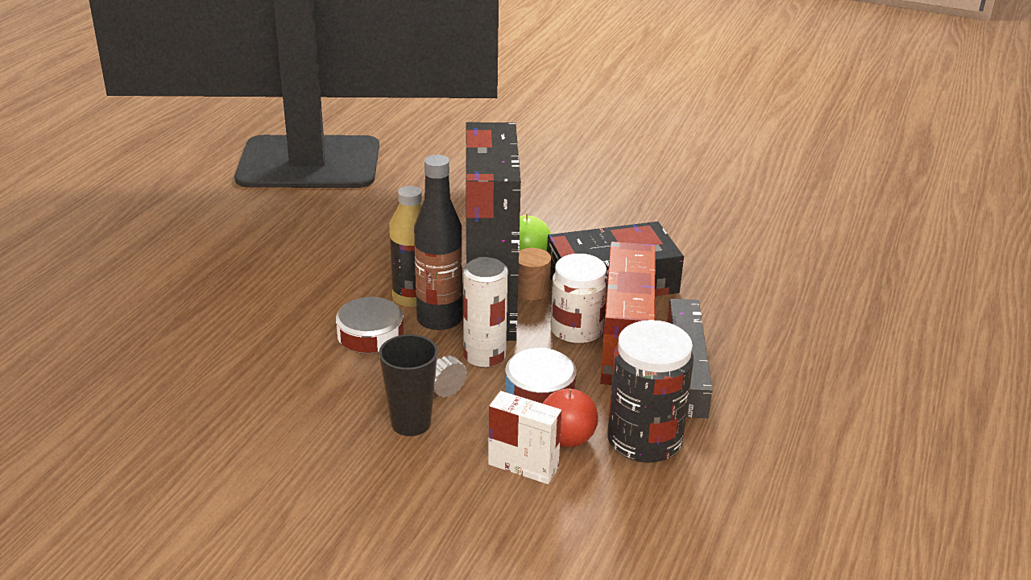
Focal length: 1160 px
**Question:** Please tell me the depth of the monitor at pixel (300, 67) as seen from the camera.
**Answer:** Somewhere near 1.77 meters.

**Question:** Which one is farther, camera-wise: the cylinder at pixel (534, 274) or the cup at pixel (410, 382)?
**Answer:** That's the cylinder.

**Question:** Does the point at (199, 8) or the box at pixel (627, 296) sit farther from the camera?
**Answer:** The point at (199, 8) is the more distant one.

**Question:** how far apart the point at (507, 378) and the cup at pixel (410, 382)
**Answer:** About 0.15 meters.

**Question:** Let me know the depth of the point at (207, 99).
**Answer:** Roughly 2.09 meters from the viewpoint.

**Question:** Looking at this photo, what's the depth of the point at (646, 16)?
**Answer:** That's 2.49 meters.

**Question:** How far away does the point at (325, 100) sit from the point where this was shot?
**Answer:** I'd estimate 2.10 meters.

